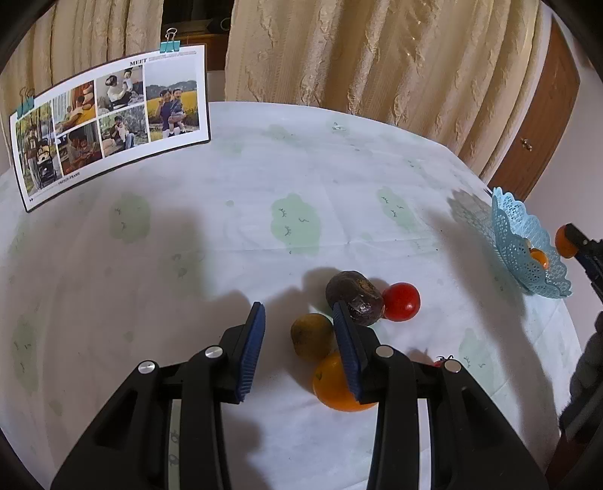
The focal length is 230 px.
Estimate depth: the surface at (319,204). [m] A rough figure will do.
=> 0.22
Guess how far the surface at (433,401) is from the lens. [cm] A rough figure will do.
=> 6
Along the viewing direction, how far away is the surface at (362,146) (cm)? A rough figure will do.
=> 34
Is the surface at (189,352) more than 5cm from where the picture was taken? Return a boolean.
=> True
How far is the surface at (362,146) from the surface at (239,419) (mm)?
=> 378
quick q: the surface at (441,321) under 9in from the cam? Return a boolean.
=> True
